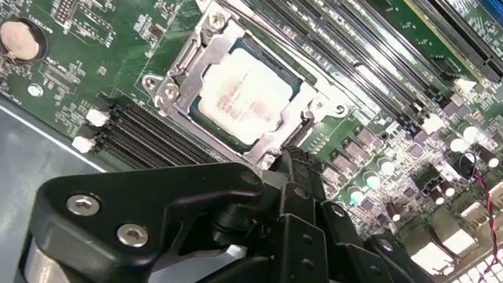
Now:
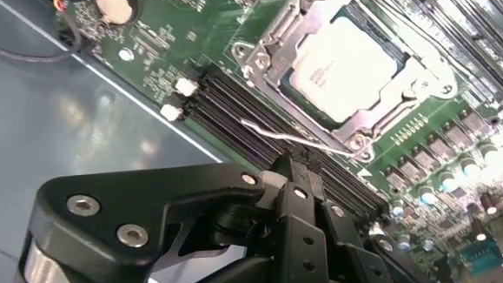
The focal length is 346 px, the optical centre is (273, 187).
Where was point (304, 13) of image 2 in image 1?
[205, 46]
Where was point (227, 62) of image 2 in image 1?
[139, 94]
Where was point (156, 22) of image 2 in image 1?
[66, 58]
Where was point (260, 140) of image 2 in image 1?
hidden
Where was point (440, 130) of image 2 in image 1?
[341, 147]
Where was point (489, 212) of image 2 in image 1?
[394, 219]
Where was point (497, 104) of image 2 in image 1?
[383, 121]
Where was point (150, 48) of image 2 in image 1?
[61, 83]
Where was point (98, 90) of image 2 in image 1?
[6, 126]
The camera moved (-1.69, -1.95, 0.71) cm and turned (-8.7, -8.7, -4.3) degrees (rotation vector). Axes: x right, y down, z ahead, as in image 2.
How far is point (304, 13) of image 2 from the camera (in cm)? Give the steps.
In image 1: (205, 46)
Lens distortion: small
With the camera's turn undone = (205, 46) rotated by (8.7, 8.7, 4.3) degrees = (269, -20)
Parallax in x = 269 − 304 = -35 px
Pixels from centre = 269 − 273 = -4 px
Depth = (focal length × move right − pixels from centre × move ahead) / parallax = (346 × (-1.69) − (-4) × 0.71) / (-35) = (-584.74 − (-2.84)) / (-35) = -581.9 / (-35) = 16.6 cm
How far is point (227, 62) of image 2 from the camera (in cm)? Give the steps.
In image 1: (139, 94)
Lens distortion: small
With the camera's turn undone = (139, 94) rotated by (8.7, 8.7, 4.3) degrees = (200, 32)
Parallax in y = 32 − 62 = -30 px
Pixels from centre = 32 − 187 = -155 px
Depth = (focal length × move down − pixels from centre × move ahead) / parallax = (346 × (-1.95) − (-155) × 0.71) / (-30) = (-674.7 − (-110.05)) / (-30) = -564.65 / (-30) = 18.8 cm
